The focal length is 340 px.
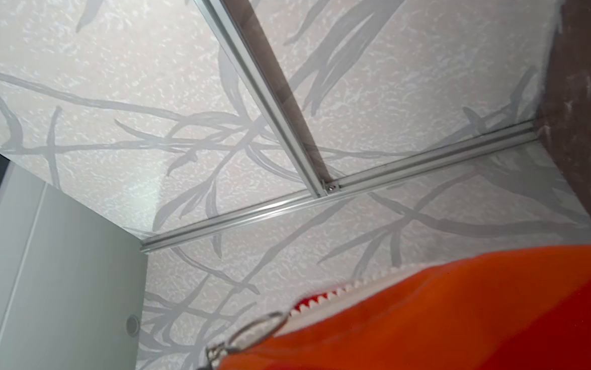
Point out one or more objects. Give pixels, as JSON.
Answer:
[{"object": "metal ring", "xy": [252, 328]}]

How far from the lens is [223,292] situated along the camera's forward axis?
2.715 ft

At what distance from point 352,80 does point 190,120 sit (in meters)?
0.296

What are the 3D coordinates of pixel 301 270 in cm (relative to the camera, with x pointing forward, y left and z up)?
(79.6, -0.5, -18.3)

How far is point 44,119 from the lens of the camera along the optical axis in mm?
555

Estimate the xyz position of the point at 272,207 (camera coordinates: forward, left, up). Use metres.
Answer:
(0.869, 0.067, -0.054)

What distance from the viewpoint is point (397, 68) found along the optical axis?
0.613m

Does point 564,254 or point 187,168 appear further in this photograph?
point 187,168

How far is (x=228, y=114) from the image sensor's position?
62.8cm

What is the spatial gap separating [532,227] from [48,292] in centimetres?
203.6

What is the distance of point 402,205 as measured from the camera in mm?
795

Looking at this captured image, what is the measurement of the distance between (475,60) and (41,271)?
2.032m

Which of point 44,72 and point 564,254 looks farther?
point 44,72

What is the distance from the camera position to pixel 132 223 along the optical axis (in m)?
0.875

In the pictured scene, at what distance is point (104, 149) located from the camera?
0.642 meters

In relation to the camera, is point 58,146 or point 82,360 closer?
point 58,146

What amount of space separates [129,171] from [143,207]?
142 millimetres

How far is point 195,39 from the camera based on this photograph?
50.1 centimetres
